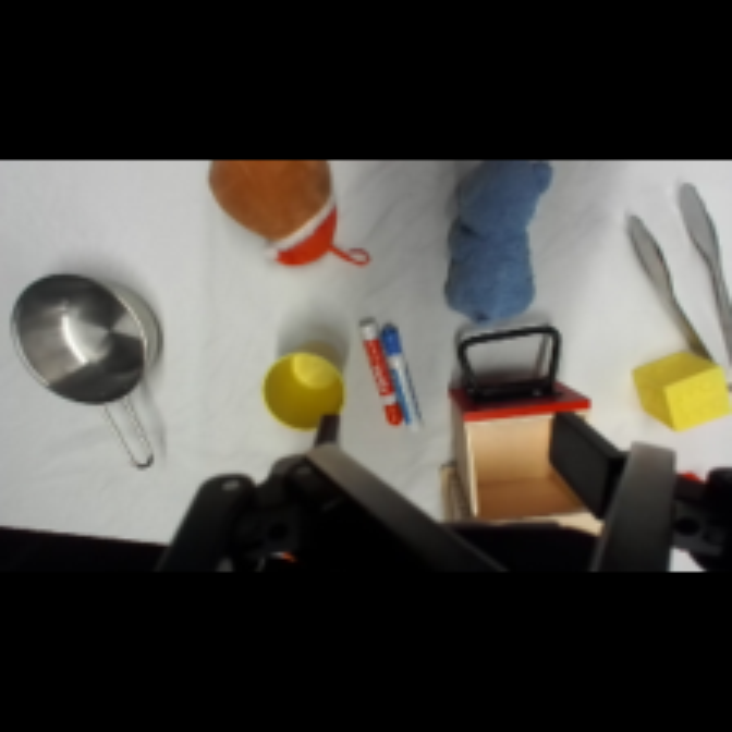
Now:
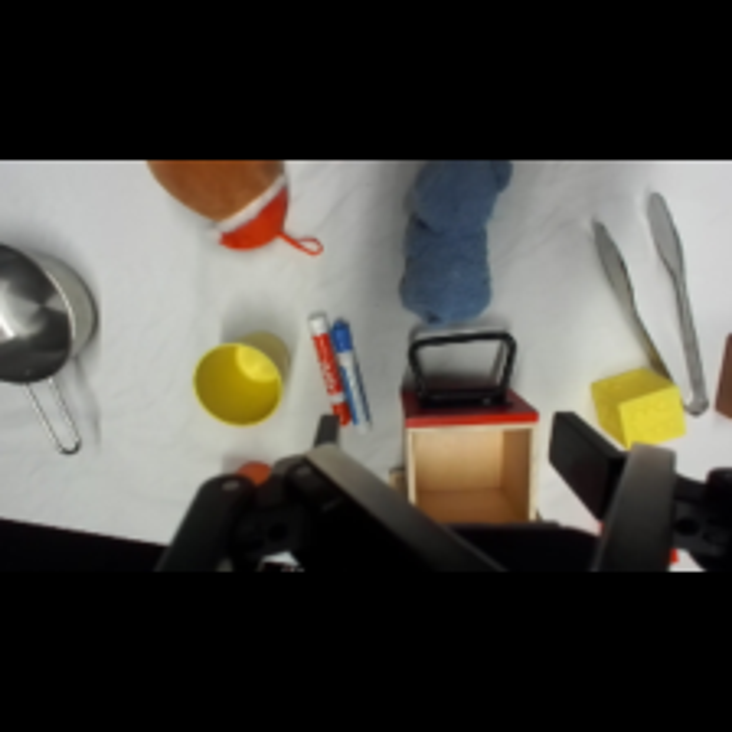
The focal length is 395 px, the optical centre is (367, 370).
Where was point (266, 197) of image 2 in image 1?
[321, 215]
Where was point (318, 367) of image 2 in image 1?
[370, 371]
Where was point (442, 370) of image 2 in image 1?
[490, 367]
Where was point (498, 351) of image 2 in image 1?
[541, 344]
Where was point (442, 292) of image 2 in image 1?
[490, 292]
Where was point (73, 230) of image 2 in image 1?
[138, 258]
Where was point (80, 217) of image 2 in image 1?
[144, 246]
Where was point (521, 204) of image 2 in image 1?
[557, 203]
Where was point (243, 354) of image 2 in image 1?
[299, 363]
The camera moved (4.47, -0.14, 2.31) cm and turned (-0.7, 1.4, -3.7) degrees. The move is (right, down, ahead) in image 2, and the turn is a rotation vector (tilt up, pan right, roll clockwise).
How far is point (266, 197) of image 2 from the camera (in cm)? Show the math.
In image 1: (321, 215)
Lens distortion: small
Without the rotation = (321, 215) rotated by (0.7, -1.4, 3.7) degrees = (321, 206)
Disparity in x = 321 - 266 = 55 px
Pixels from centre = 321 - 367 = -46 px
Depth = (focal length * move right - pixels from centre * move ahead) / disparity = (395 * 4.47 - (-46) * 2.31) / 55 = (1765.65 - (-106.26)) / 55 = 1871.91 / 55 = 34.0 cm
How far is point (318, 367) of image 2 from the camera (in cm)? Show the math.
In image 1: (370, 371)
Lens distortion: small
Without the rotation = (370, 371) rotated by (0.7, -1.4, 3.7) degrees = (360, 366)
Disparity in x = 360 - 318 = 42 px
Pixels from centre = 360 - 367 = -7 px
Depth = (focal length * move right - pixels from centre * move ahead) / disparity = (395 * 4.47 - (-7) * 2.31) / 42 = (1765.65 - (-16.17)) / 42 = 1781.82 / 42 = 42.4 cm
